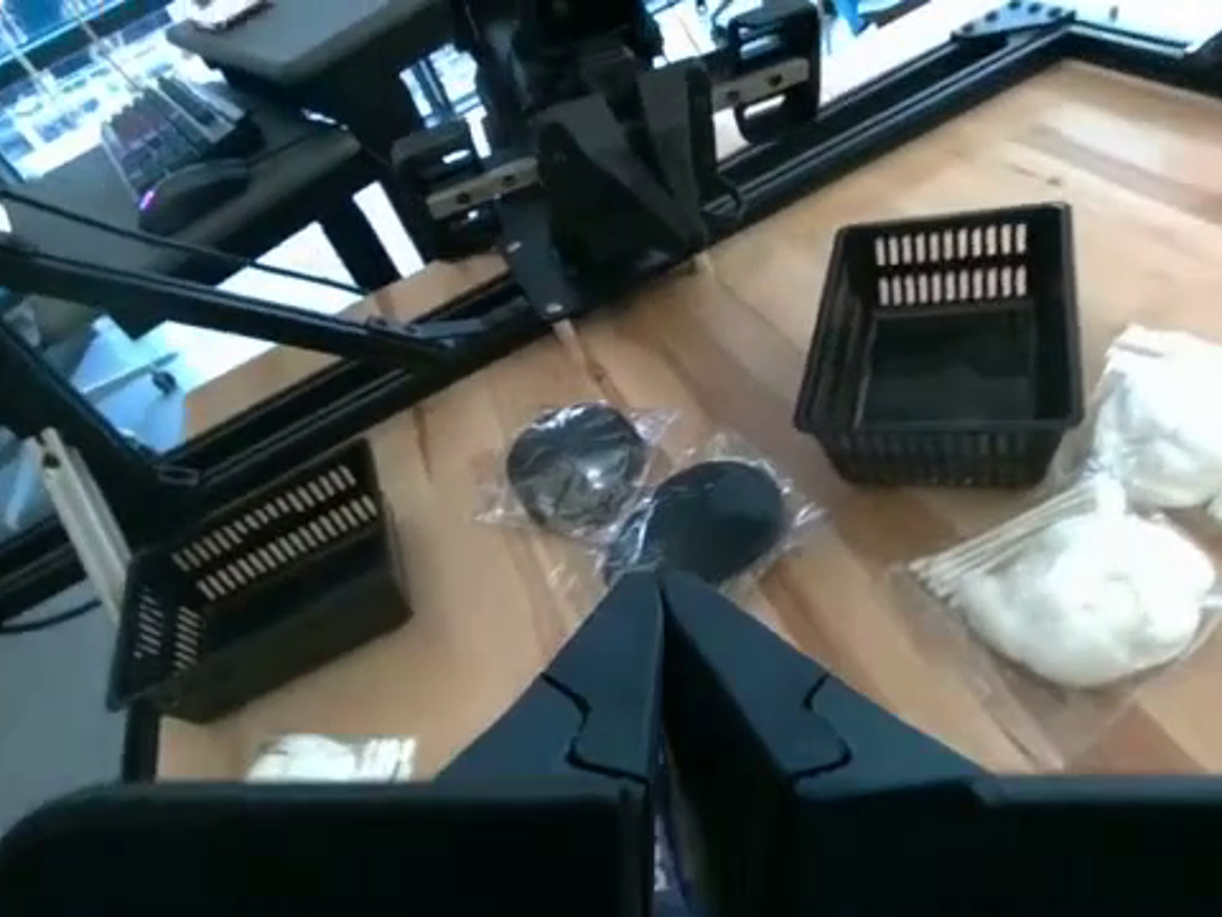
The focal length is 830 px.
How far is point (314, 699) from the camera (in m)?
0.421
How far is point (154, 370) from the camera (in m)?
2.439
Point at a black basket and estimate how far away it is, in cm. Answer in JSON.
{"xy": [943, 368], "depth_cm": 42.5}
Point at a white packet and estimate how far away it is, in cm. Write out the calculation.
Pixel: (1085, 597)
Endpoints: (975, 672), (1175, 527)
Apparent size = sqrt((1175 - 975)**2 + (672 - 527)**2) = 247 px
Physical size ~ 8.9 cm
Distance from the camera = focal length * physical size / apparent size = 830 * 8.9 / 247 = 29.9 cm
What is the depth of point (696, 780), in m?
0.082
